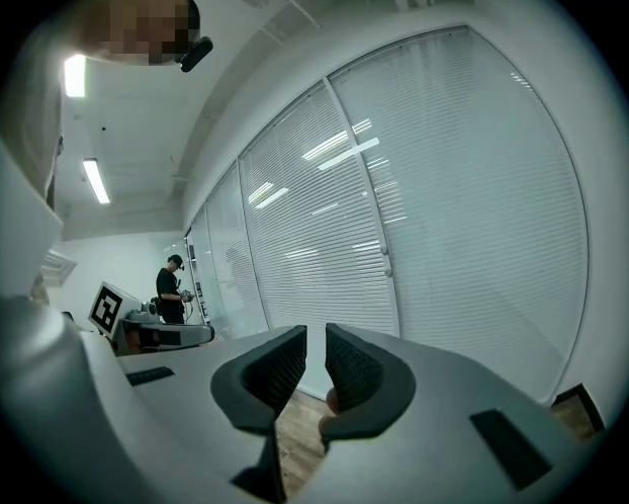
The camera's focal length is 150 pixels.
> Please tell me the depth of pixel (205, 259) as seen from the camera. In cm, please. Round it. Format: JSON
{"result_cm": 232}
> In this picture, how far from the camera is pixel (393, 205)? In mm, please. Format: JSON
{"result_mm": 680}
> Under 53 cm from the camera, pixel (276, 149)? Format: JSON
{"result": false}
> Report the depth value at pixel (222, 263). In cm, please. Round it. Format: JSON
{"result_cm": 187}
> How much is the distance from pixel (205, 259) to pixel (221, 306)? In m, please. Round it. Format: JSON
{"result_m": 0.87}
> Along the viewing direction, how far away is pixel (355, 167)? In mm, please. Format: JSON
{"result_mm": 762}
